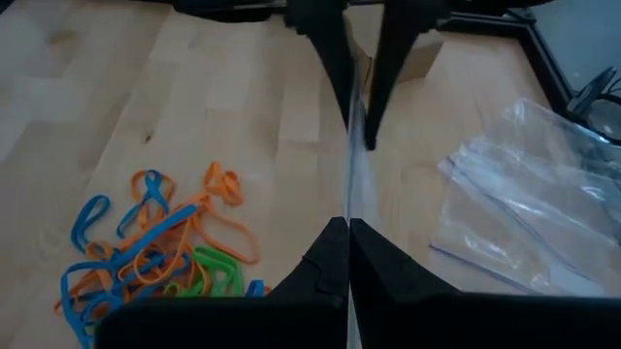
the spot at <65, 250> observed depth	0.259 m
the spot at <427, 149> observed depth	0.349 m
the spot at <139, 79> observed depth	0.368 m
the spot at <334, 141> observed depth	0.344 m
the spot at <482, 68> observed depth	0.434 m
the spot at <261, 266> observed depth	0.267 m
